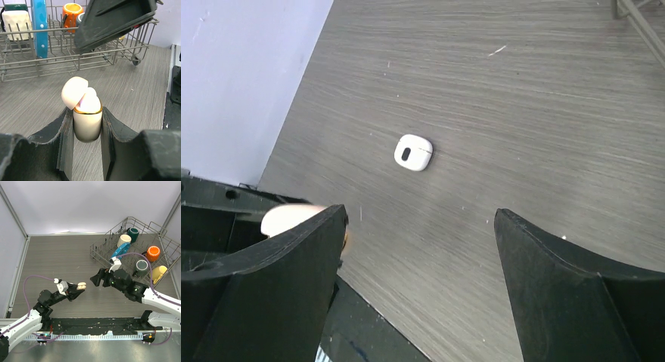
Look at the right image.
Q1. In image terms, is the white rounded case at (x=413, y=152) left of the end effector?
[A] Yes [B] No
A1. [A]

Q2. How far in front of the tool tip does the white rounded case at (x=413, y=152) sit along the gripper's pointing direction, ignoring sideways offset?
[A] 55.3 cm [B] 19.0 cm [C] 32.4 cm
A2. [B]

